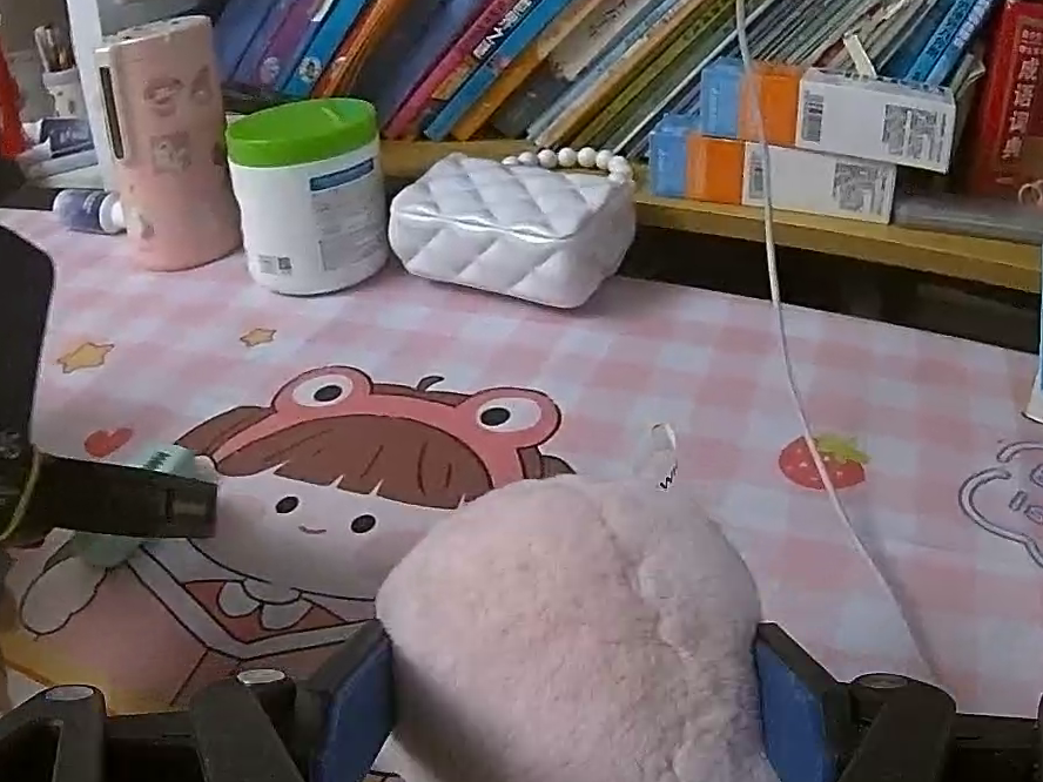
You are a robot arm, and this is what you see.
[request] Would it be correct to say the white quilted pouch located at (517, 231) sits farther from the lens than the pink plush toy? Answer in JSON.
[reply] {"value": "yes"}
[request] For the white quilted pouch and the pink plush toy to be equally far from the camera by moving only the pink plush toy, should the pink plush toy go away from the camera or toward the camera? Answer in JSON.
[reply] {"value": "away from the camera"}
